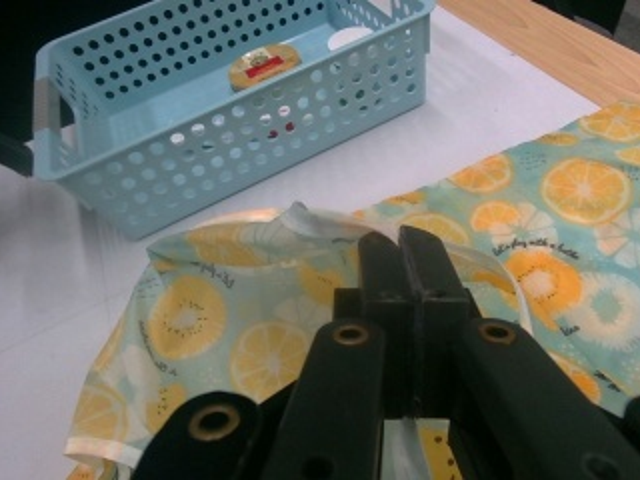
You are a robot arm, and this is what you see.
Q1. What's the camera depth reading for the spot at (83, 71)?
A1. ~431 mm.

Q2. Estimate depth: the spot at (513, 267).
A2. ~254 mm.

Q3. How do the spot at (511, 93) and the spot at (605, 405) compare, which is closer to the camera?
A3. The spot at (605, 405).

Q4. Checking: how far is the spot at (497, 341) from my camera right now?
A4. ~68 mm.

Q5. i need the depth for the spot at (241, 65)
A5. ~424 mm.

